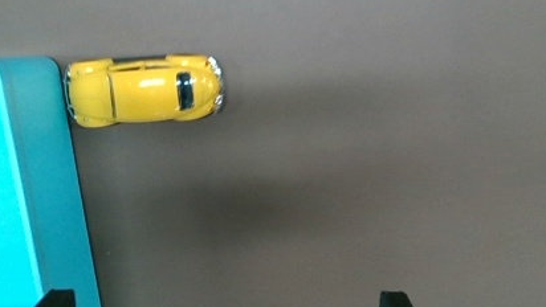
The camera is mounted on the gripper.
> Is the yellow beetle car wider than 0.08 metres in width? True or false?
False
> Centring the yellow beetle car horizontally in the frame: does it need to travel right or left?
Right
